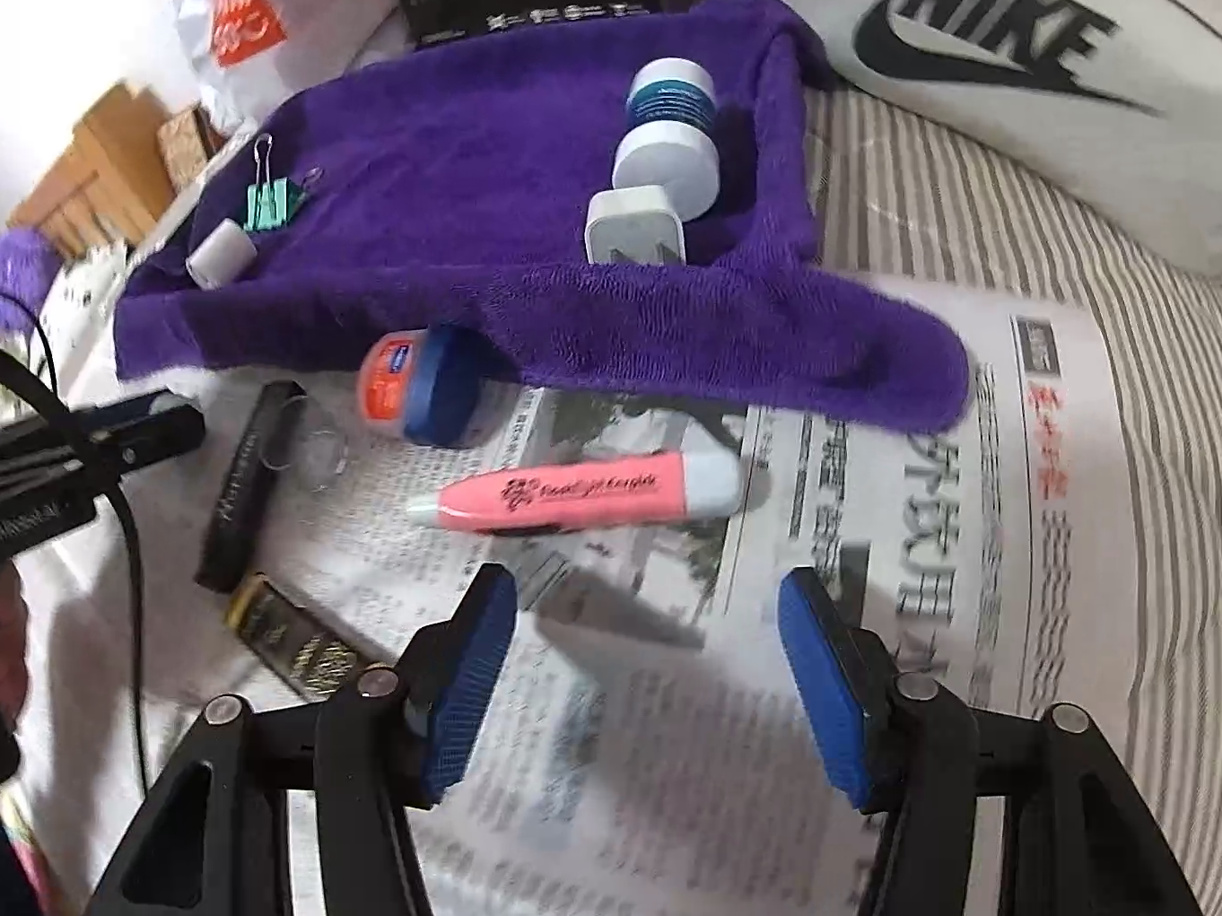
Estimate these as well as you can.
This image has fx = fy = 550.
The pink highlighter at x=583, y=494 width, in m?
0.017 meters
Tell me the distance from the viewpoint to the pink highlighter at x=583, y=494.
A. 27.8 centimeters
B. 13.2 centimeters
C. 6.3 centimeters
B.
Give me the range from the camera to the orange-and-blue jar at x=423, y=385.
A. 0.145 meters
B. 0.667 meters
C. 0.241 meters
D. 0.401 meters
A.
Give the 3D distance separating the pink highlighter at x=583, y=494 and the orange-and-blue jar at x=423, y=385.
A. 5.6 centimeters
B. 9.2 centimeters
A.
